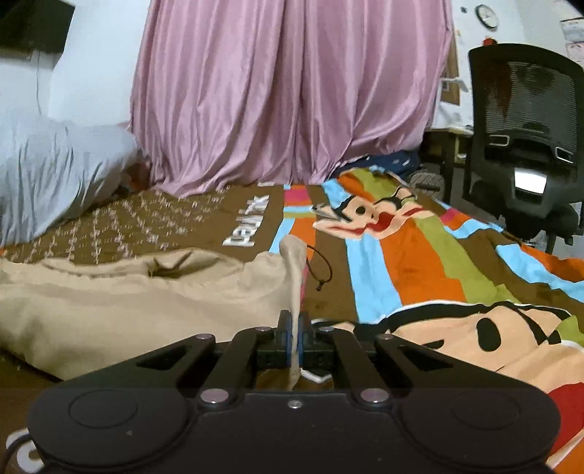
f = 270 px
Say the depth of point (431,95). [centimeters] It's 118.7 cm away.
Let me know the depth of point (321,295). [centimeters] I'd say 37.0 cm.
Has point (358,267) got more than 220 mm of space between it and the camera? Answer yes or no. Yes
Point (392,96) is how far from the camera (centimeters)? It's about 125.6 cm away.
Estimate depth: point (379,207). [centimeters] 75.7 cm, roughly.
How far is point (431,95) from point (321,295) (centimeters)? My estimate is 143.0 cm.
